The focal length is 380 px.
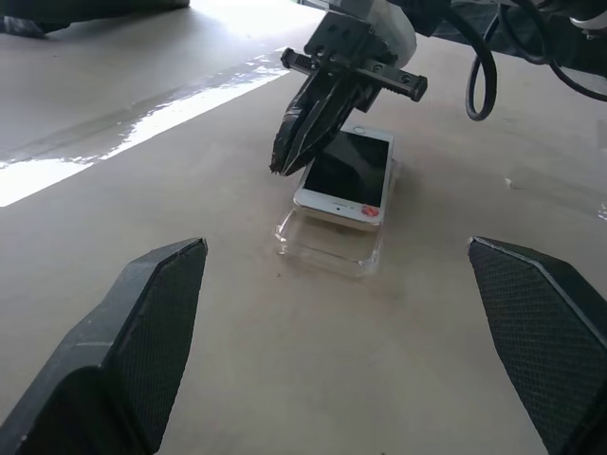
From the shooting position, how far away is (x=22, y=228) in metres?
0.196

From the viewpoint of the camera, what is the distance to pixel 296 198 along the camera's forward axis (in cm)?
22.3

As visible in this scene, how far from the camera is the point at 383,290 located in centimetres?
19.6

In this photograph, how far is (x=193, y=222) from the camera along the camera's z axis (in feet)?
0.713

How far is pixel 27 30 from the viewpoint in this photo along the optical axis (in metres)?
0.361

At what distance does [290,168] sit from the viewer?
0.793 ft

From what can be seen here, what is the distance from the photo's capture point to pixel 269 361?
0.156 meters

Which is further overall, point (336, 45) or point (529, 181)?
point (529, 181)

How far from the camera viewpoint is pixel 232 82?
37.4 centimetres

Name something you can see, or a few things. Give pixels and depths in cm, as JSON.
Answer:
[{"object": "dark screen", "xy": [345, 174], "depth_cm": 24.3}]

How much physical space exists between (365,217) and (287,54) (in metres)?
0.121

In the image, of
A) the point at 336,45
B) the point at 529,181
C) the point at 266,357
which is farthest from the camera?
the point at 529,181

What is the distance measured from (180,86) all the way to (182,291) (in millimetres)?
323

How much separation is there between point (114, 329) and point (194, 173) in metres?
0.204

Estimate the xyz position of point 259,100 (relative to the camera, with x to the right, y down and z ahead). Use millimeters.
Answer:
(-42, -119, 350)

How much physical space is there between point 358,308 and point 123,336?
0.455 feet

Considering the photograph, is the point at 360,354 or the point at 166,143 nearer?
the point at 360,354

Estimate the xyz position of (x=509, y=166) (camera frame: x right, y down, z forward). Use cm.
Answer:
(17.4, -5.2, 31.3)
